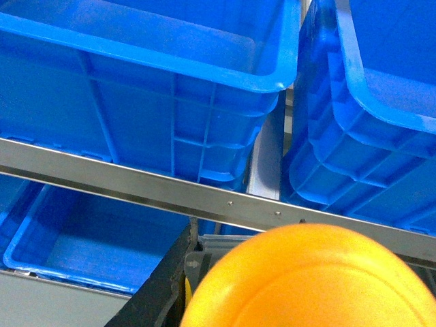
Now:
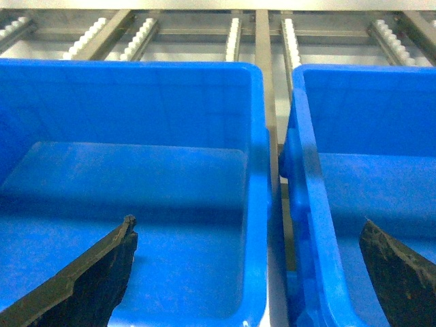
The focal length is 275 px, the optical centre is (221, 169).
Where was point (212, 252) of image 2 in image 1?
hidden
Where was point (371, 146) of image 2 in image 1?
[375, 60]
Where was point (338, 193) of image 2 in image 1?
hidden
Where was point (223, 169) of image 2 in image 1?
[233, 51]
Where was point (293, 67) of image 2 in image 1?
out of view
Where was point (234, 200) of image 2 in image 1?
hidden
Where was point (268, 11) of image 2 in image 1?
out of view
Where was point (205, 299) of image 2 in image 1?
hidden
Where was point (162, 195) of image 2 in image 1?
hidden
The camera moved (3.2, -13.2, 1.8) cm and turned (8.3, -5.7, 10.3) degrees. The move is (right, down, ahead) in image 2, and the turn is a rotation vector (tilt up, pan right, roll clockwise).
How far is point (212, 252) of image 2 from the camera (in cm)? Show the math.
Same point in image 1: hidden, so can't triangulate
Depth ≈ 36.3 cm
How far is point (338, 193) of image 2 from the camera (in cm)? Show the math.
Same point in image 1: hidden, so can't triangulate
Depth ≈ 42.3 cm
